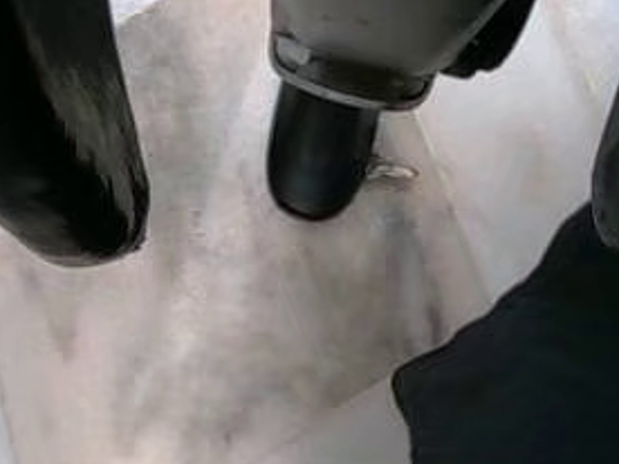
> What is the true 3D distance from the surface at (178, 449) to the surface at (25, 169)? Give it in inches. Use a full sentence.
In the real scene, the surface at (178, 449) and the surface at (25, 169) are separated by 23.0 inches, point to point.
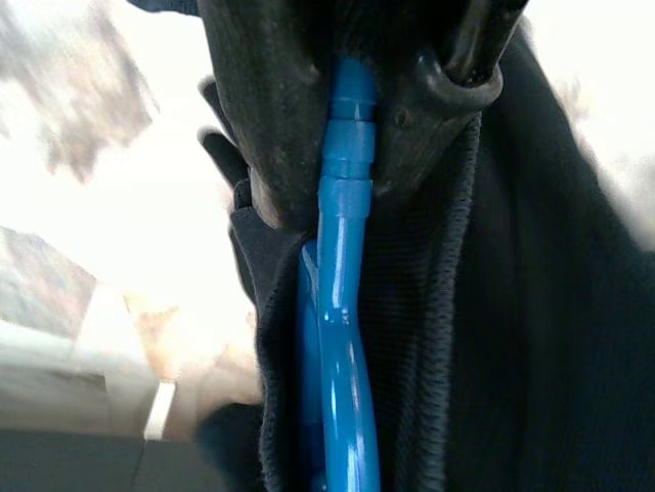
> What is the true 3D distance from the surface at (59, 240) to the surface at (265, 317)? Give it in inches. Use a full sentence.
In the real scene, the surface at (59, 240) and the surface at (265, 317) are separated by 37.2 inches, point to point.
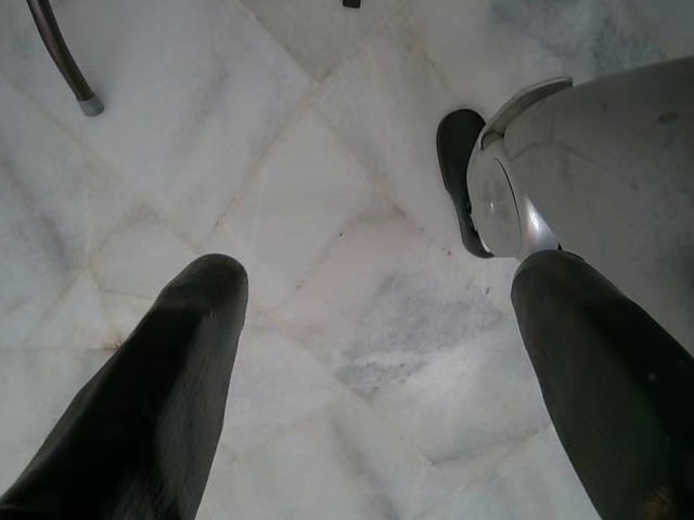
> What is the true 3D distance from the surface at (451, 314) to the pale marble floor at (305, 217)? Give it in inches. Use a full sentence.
In the real scene, the surface at (451, 314) and the pale marble floor at (305, 217) are separated by 9.6 inches, point to point.
